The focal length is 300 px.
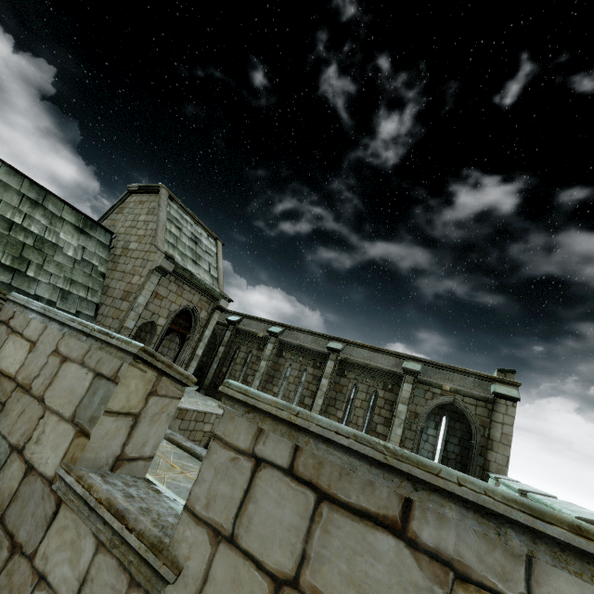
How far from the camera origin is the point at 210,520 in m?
1.44

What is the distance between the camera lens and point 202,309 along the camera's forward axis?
13.8m

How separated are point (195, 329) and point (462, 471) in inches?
552

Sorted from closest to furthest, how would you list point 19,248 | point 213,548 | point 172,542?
point 213,548 < point 172,542 < point 19,248

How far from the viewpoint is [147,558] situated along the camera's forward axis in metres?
1.45

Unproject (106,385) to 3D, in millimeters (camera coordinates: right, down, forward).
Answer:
(-1348, 627, 2100)

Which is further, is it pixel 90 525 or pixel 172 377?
pixel 172 377

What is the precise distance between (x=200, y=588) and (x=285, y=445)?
2.31 ft

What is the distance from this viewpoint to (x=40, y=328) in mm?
2754

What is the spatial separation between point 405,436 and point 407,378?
2402mm

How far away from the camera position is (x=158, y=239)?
38.8 ft

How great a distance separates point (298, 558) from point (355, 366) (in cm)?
1387

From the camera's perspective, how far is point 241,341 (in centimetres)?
1808

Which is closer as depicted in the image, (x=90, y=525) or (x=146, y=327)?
(x=90, y=525)

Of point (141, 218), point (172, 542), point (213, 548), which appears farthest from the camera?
point (141, 218)

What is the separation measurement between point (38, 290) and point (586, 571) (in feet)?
42.3

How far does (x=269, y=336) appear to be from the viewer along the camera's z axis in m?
17.1

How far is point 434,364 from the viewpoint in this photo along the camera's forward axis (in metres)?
13.2

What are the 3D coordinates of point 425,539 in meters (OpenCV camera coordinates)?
(0.48, 0.90, 1.10)

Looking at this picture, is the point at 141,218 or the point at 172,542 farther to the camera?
the point at 141,218

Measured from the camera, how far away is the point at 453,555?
105 centimetres

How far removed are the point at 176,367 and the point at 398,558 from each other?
1.92m

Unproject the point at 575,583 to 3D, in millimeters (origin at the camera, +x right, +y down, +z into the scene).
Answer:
(864, 887, 920)
